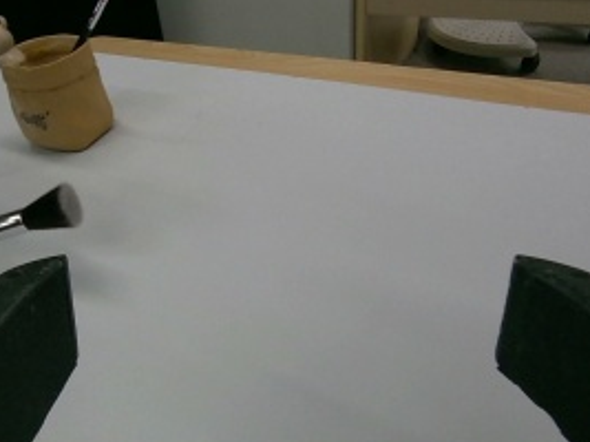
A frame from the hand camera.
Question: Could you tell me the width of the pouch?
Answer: 0.074 m

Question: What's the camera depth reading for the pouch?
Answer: 0.384 m

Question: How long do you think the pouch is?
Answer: 0.104 m

